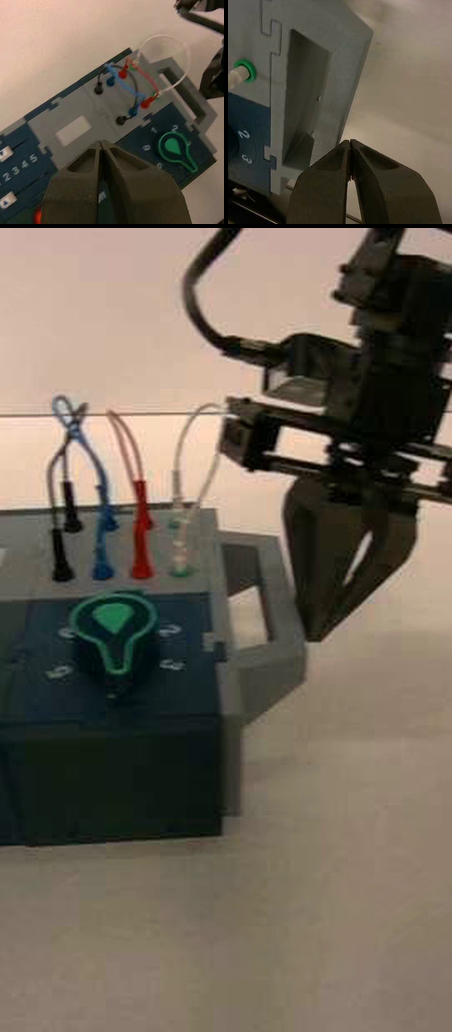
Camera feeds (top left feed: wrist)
**Find the distance between the spot at (113, 106) and the camera.**
313 millimetres

**For this photo, is the box at (76, 136) or the spot at (216, 214) closer to the camera?**
the box at (76, 136)

**Which of the spot at (3, 143) and the spot at (17, 30) is at the greater distance from the camera?**
the spot at (17, 30)

**Which sits in front relative to the camera, the spot at (17, 66) or the spot at (154, 17)?**
the spot at (17, 66)

**Report the depth value at the spot at (81, 61).**
411 millimetres

**What distance is there between the box at (76, 136) and the spot at (216, 214)?**
304 millimetres

